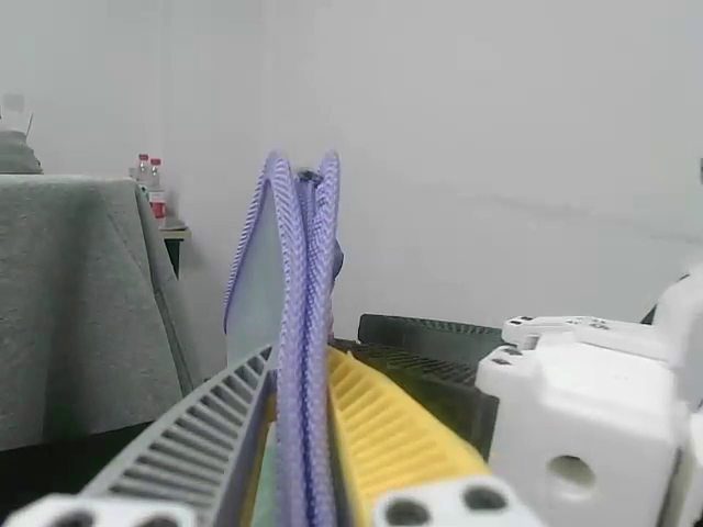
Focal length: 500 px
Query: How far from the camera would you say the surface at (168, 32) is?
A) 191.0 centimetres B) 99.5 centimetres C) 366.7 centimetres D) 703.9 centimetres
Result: A
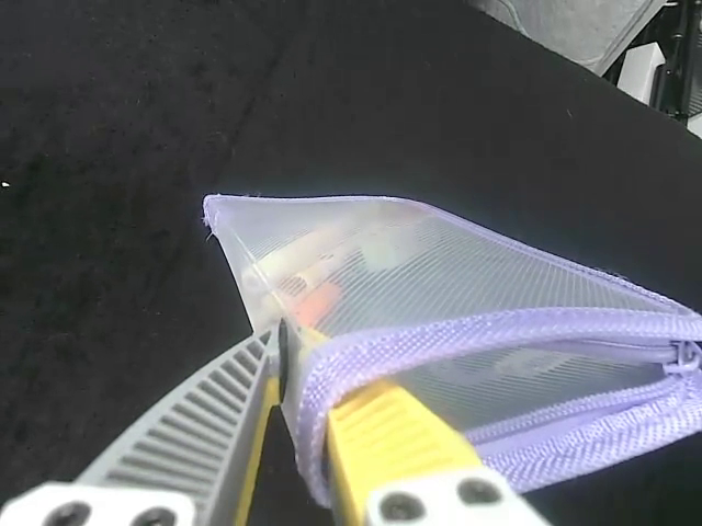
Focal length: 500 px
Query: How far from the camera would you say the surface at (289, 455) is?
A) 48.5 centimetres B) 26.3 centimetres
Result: B
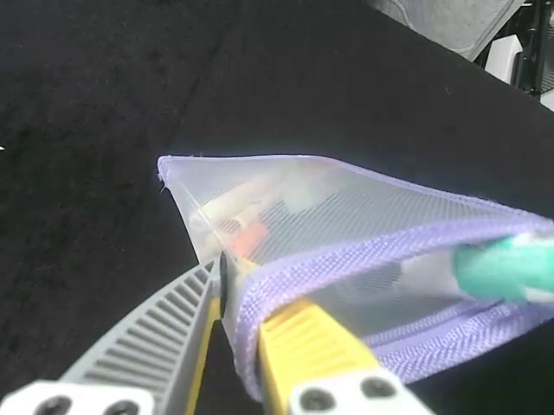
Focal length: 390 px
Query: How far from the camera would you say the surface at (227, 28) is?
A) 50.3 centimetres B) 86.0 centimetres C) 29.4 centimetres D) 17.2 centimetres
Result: C
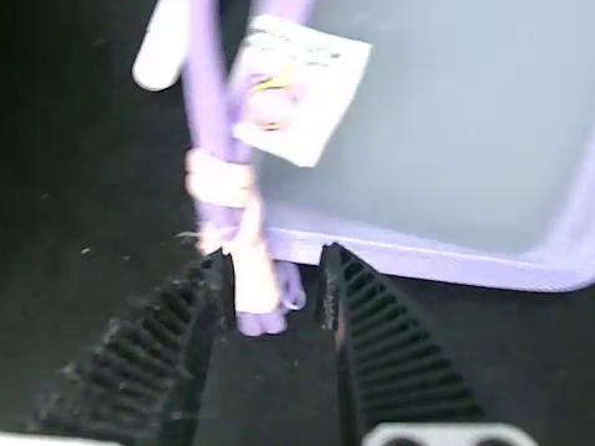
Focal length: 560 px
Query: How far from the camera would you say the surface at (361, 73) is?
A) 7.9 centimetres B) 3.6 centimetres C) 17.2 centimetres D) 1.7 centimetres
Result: C
